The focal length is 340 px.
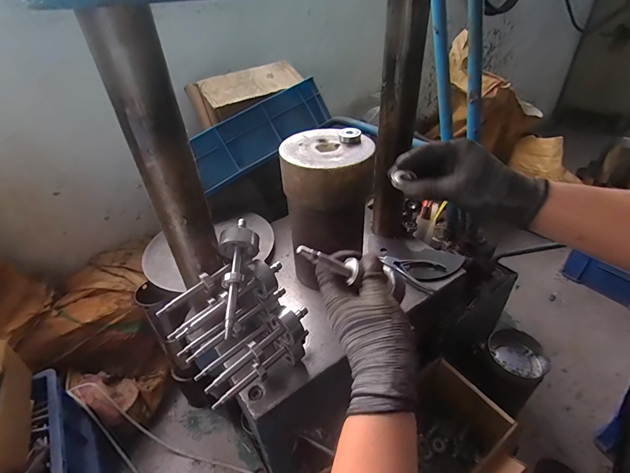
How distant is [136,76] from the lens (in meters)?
0.331

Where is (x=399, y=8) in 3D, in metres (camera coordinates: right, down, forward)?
(0.123, -0.329, 0.482)

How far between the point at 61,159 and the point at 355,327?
89.5 cm

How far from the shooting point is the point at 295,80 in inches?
33.48

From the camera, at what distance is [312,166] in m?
0.471

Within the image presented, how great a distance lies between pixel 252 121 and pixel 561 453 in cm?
107.3

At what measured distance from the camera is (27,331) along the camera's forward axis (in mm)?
828

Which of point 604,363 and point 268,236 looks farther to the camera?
point 604,363

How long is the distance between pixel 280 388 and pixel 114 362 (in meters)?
0.634

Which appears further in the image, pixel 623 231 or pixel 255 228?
pixel 255 228

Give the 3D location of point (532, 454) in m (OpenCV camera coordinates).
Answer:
(0.517, 0.518, 0.802)

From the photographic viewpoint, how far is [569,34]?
6.320 feet

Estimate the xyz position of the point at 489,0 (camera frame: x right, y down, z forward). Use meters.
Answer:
(0.798, -1.080, 1.519)

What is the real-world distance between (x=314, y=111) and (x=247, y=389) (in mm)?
644

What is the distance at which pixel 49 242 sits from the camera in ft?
3.034

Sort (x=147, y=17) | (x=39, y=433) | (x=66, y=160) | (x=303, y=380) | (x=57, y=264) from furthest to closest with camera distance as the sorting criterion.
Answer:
(x=57, y=264) → (x=66, y=160) → (x=39, y=433) → (x=303, y=380) → (x=147, y=17)

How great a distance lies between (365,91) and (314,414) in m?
1.001

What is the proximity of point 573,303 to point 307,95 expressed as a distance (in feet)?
3.701

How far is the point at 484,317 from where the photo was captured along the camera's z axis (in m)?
0.907

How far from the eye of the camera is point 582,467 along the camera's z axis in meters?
0.779

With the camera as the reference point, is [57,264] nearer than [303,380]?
No

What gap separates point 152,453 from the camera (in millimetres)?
838

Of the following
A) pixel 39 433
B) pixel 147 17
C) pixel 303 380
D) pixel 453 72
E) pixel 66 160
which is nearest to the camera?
pixel 147 17
